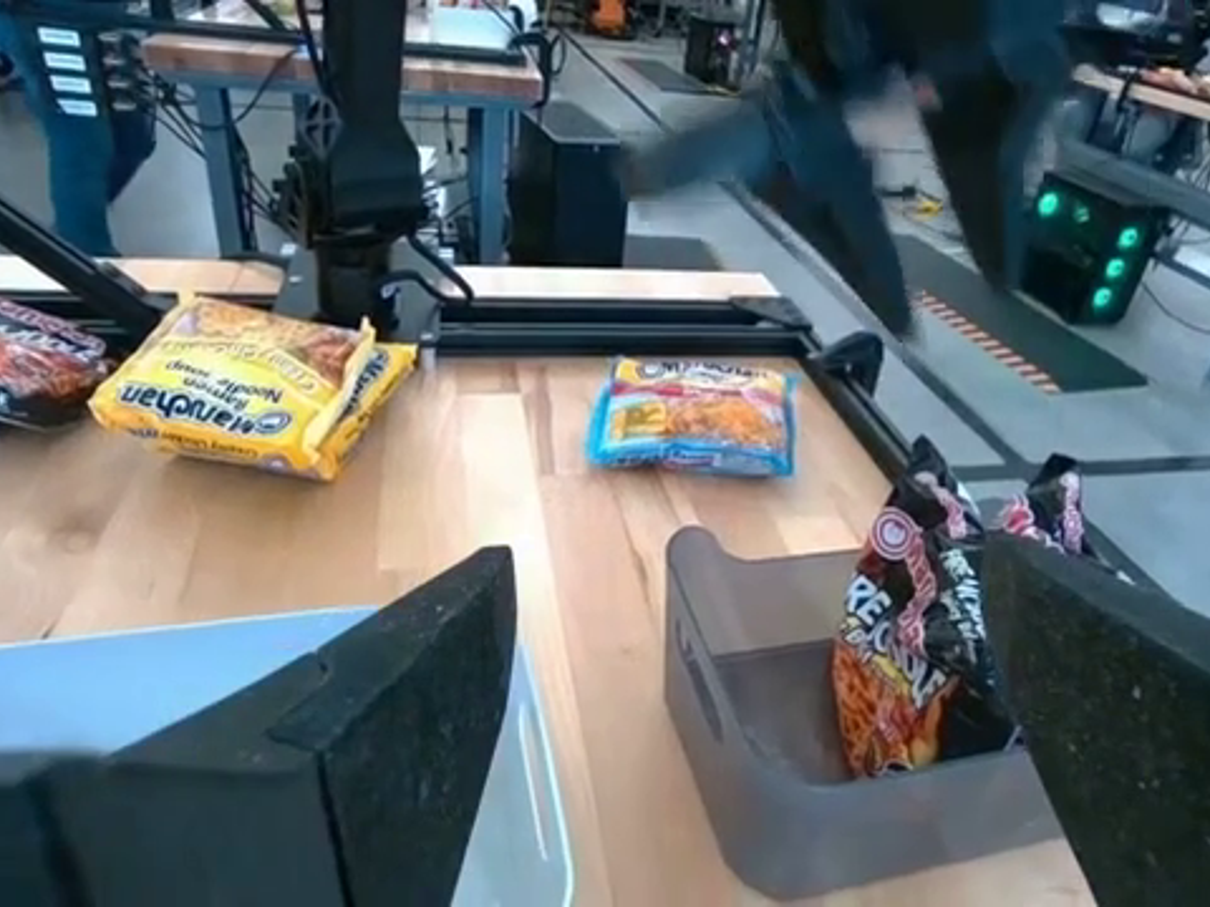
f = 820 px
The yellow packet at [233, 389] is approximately 13 centimetres in width.
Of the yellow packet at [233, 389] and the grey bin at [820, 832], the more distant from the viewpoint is the yellow packet.
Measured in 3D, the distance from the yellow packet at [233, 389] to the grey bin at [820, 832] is 38 centimetres.
